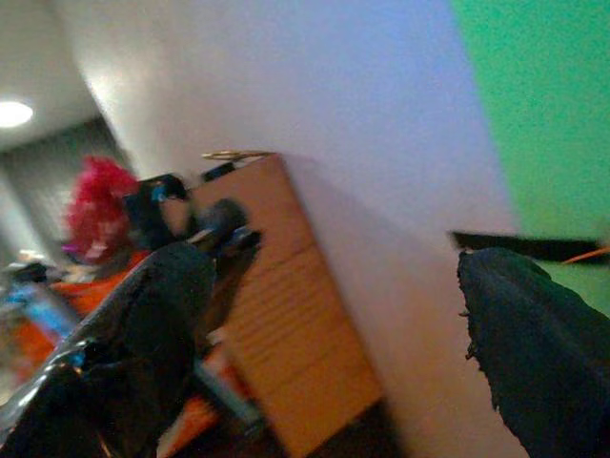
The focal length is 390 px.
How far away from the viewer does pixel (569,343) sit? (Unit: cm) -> It's roughly 6.4 cm from the lens.
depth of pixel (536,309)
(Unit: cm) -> I'd estimate 7.2 cm.
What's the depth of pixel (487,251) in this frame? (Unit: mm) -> 98 mm from the camera.
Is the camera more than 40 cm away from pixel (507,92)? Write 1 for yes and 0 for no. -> 0
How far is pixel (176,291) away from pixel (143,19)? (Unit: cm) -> My estimate is 95.5 cm.
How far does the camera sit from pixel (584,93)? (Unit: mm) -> 189 mm from the camera.
